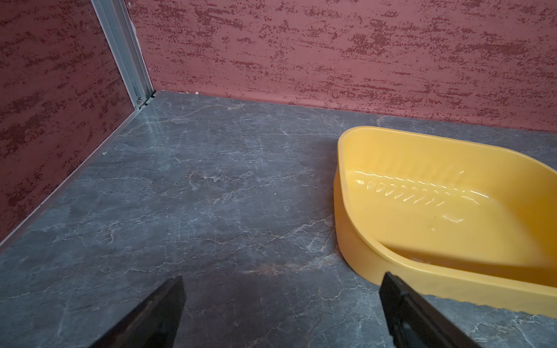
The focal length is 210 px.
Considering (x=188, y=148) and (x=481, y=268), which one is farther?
(x=188, y=148)

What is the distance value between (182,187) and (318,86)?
317 mm

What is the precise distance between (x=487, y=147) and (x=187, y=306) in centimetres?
35.9

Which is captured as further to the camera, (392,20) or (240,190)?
(392,20)

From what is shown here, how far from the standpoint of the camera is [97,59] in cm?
33.6

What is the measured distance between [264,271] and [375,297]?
10.2 cm

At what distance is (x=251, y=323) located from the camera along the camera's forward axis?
0.166m

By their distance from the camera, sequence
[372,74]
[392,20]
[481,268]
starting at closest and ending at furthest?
[481,268] → [392,20] → [372,74]

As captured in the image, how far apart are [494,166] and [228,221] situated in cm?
32.8

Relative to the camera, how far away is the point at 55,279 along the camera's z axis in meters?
0.176

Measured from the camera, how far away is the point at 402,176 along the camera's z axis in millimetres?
281

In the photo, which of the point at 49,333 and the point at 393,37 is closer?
the point at 49,333

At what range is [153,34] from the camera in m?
0.372

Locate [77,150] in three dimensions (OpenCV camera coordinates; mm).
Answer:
(-307, -35, 321)

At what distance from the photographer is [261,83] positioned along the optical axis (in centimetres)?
42.1

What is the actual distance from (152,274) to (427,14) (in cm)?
50.6

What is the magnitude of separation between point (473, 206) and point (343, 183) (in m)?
0.215

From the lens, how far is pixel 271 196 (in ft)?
0.826

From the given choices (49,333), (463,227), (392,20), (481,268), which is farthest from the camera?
(392,20)

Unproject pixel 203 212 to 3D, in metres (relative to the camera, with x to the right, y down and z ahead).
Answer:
(-0.082, 0.039, 0.230)

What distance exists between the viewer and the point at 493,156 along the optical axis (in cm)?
24.8

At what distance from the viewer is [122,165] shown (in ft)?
0.873

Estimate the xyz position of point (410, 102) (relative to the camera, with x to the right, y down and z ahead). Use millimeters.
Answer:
(281, -143, 432)
